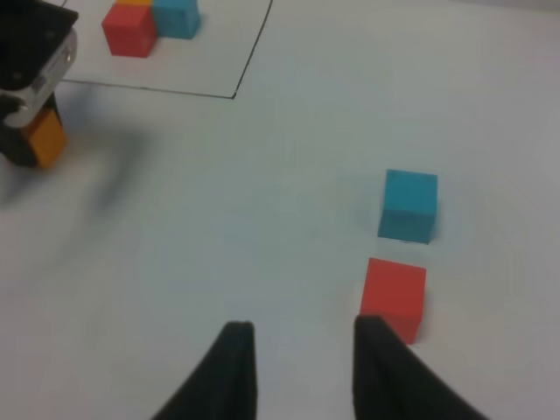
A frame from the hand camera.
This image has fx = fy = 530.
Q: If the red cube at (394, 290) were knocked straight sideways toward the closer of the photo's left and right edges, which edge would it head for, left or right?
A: right
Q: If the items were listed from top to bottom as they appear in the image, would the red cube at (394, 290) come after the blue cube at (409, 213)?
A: yes
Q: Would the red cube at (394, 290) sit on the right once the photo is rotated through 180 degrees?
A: no
